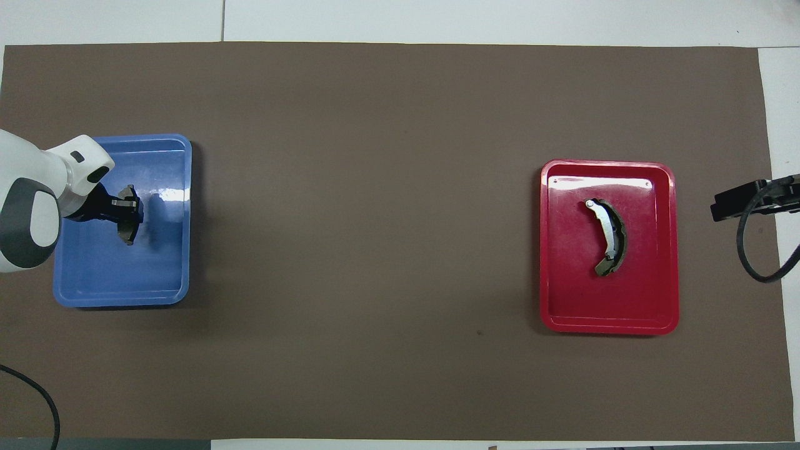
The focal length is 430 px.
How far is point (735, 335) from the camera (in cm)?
83.7
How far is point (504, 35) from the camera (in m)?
0.91
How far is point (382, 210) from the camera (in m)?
0.86
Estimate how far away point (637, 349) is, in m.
0.83
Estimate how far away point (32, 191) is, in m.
0.52
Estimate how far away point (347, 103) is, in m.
0.88
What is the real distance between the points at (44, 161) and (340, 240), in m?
0.47
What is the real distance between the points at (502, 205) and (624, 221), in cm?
23.8
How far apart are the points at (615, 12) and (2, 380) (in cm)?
143.2
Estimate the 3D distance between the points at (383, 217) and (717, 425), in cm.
75.2
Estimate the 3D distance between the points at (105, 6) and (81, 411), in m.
0.83
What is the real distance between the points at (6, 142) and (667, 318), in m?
1.06
